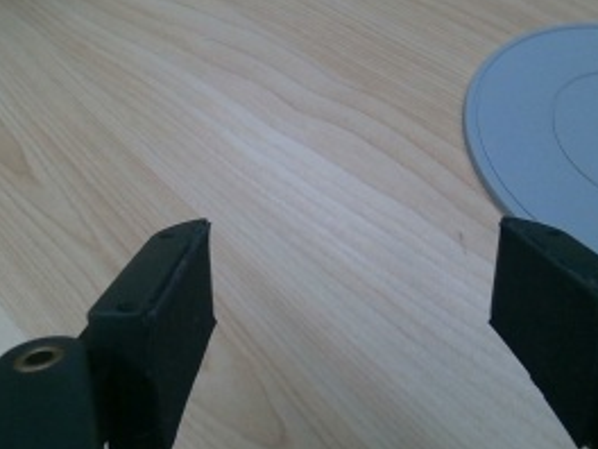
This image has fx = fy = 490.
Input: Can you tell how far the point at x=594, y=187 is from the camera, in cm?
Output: ~20cm.
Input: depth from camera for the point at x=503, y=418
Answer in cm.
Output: ~16cm.
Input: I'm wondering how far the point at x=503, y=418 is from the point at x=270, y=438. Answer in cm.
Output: ~8cm.
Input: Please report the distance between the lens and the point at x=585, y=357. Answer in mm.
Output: ~69mm.
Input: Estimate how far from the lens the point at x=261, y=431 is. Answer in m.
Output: ~0.16m.
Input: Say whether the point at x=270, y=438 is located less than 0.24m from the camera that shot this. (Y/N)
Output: Y.
